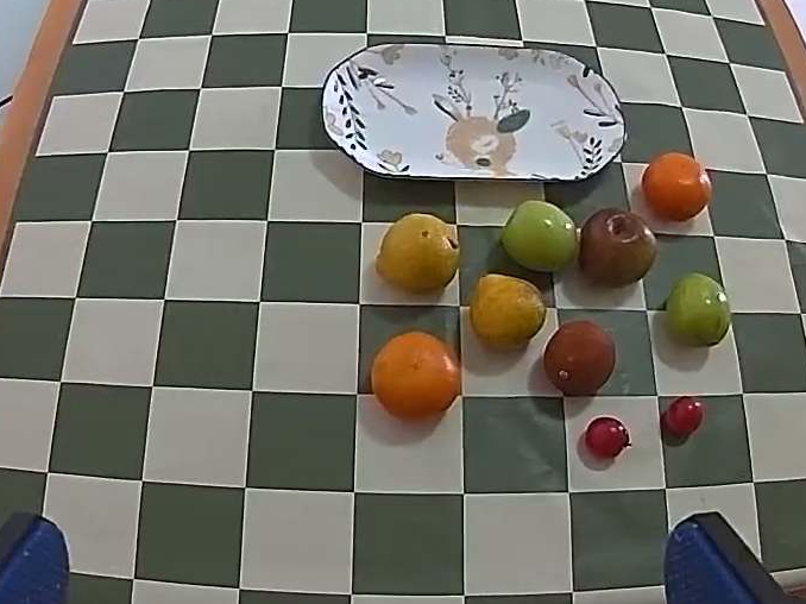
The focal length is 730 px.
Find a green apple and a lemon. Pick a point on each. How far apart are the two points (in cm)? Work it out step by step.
Green apple: at (543, 240), depth: about 54.8 cm
Lemon: at (417, 256), depth: about 53.3 cm
Difference in the image plane: about 10.0 cm
Depth difference = 54.8 - 53.3 = 1.5 cm
Distance = sqrt(difference in the image plane^2 + depth difference^2) = sqrt(10.0^2 + 1.5^2) = 10.1 cm
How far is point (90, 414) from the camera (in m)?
0.537
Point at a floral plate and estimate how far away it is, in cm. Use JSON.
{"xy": [417, 111], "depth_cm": 64.6}
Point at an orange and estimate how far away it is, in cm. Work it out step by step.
Location: (411, 375)
Edge pixels: (371, 375), (460, 375)
Size in the image = 460 - 371 = 89 px
Real size: about 6.3 cm
Depth = focal length * real size / size in the image = 730 * 6.3 / 89 = 51.7 cm
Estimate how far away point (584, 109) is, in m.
0.643
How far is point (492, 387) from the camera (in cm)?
54.6
